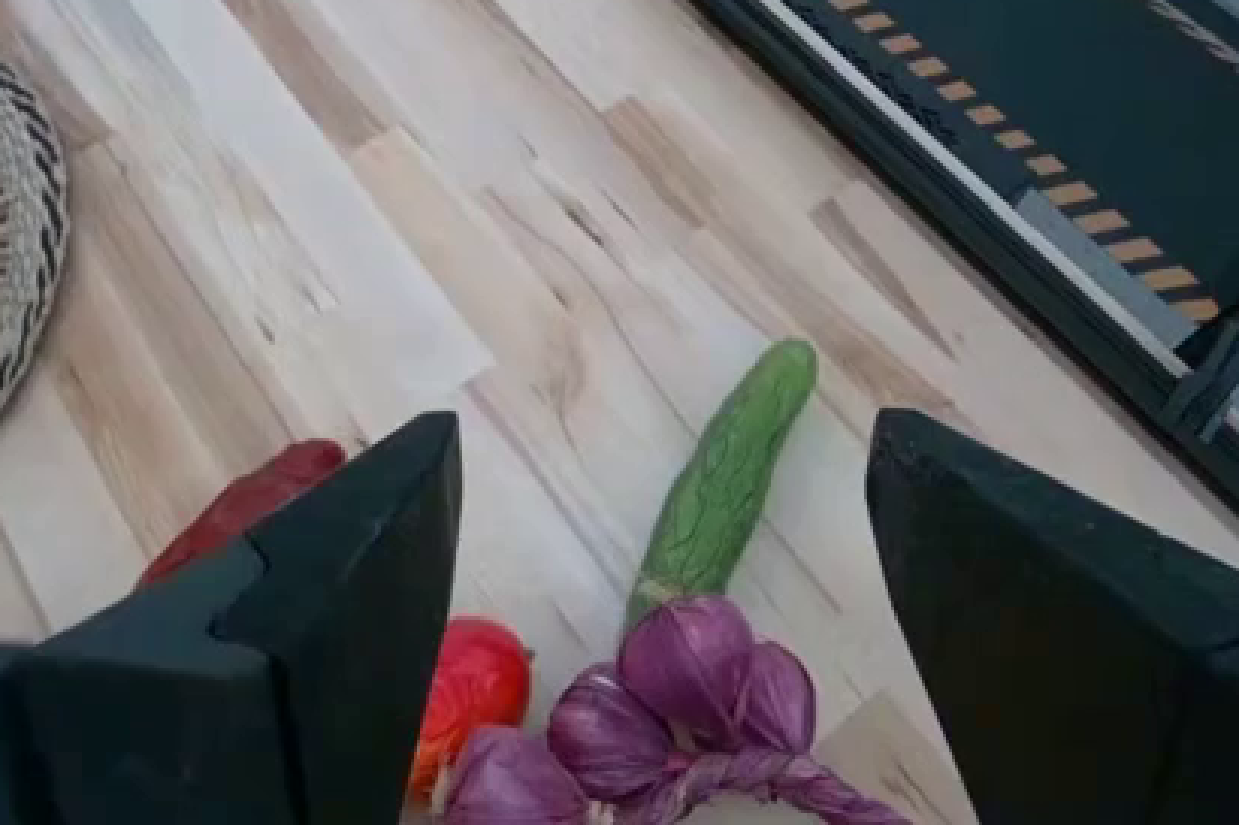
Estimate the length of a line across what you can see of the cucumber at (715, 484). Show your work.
Physical size ≈ 3.7 cm
Edge pixels: (683, 471), (764, 505)
Size in the image = sqrt((764 - 683)^2 + (505 - 471)^2) = 88 px
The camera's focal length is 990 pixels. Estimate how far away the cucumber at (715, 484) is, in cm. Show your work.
Distance = focal length * physical size / size in the image = 990 * 3.7 / 88 = 41.6 cm
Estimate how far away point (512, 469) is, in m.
0.446
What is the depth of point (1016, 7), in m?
1.674
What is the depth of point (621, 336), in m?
0.481
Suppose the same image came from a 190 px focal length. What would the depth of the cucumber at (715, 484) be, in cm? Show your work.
Distance = focal length * physical size / size in the image = 190 * 3.7 / 88 = 8.0 cm
